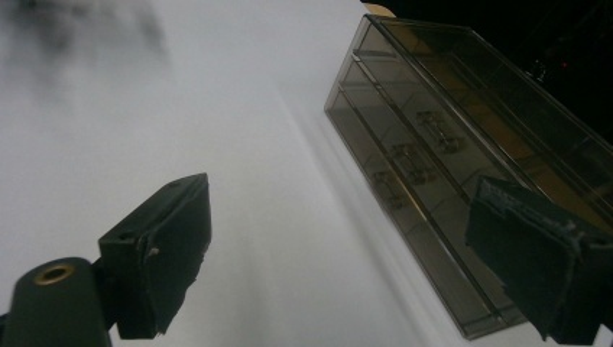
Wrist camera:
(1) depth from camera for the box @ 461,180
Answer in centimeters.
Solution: 20.0
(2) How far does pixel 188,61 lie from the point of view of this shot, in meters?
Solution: 0.319
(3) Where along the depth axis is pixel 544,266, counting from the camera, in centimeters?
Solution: 6.7
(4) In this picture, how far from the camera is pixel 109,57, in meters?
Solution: 0.292
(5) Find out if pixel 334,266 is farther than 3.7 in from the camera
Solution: Yes.
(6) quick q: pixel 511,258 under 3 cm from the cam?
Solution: No.
